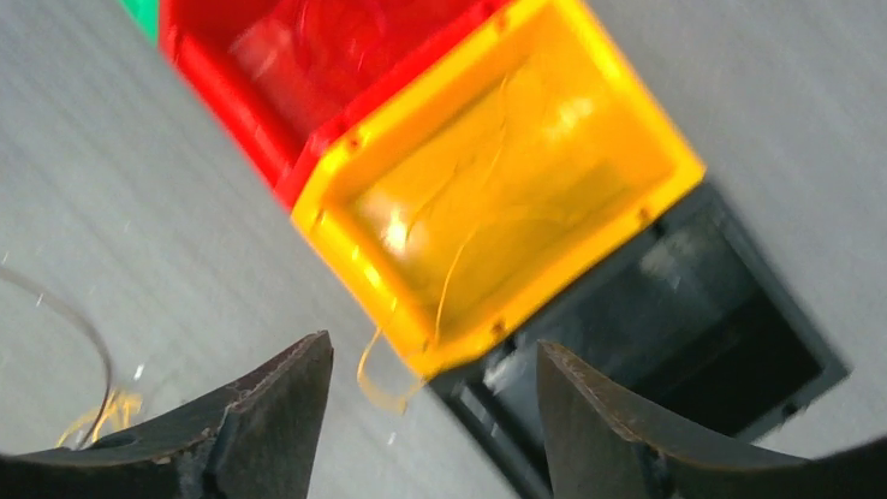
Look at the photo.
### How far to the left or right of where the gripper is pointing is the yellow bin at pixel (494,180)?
My estimate is 3.5 cm to the right.

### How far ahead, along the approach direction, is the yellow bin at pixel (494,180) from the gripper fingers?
Approximately 17.5 cm.

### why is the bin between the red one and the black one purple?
it isn't purple, the bin between the red and black ones is yellow.

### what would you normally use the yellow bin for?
it's normally used for holding and sorting small items.

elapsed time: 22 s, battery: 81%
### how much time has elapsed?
22 seconds have elapsed.

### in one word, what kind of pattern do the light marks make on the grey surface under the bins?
streaks

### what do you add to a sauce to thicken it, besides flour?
cornstarch mixed with water

